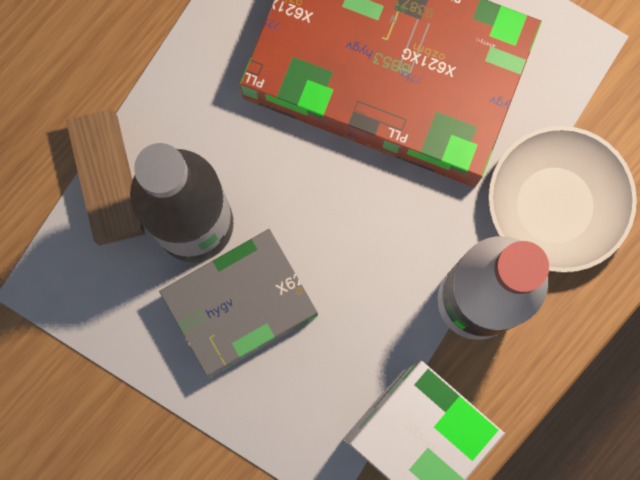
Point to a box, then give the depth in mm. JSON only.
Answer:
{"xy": [238, 303], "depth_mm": 994}

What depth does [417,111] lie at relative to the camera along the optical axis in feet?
3.27

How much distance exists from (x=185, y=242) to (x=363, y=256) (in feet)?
0.56

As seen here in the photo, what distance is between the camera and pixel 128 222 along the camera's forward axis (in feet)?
3.32

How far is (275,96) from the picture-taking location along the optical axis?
1000 millimetres

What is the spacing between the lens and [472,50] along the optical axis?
1.00 metres

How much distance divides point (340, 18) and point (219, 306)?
22.9 cm

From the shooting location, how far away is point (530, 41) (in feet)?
3.30

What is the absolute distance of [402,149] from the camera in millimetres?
1006

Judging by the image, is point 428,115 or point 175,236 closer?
point 175,236

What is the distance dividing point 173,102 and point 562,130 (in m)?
0.29

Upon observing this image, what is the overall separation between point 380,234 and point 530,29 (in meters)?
0.19

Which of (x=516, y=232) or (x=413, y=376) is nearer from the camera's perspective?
(x=413, y=376)

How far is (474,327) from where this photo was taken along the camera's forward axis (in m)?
0.94

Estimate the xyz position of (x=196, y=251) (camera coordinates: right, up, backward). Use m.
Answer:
(-0.088, -0.008, -0.973)

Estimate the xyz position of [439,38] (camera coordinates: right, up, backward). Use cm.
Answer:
(8.8, 14.8, -100.5)

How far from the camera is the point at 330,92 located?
1000mm

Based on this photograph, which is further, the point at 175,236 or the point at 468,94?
the point at 468,94
